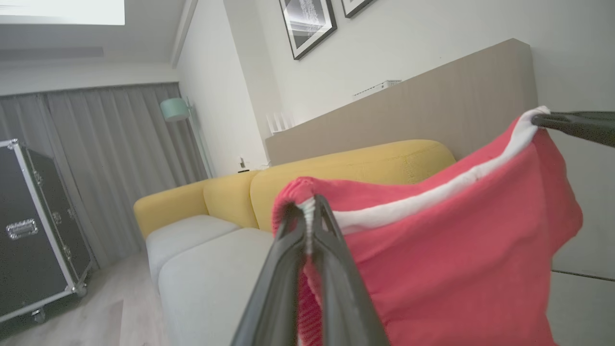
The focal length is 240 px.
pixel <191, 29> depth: 89 inches
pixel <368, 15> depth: 46 inches
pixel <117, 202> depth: 106 inches
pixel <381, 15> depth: 44 inches
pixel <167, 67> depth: 118 inches
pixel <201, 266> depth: 39 inches
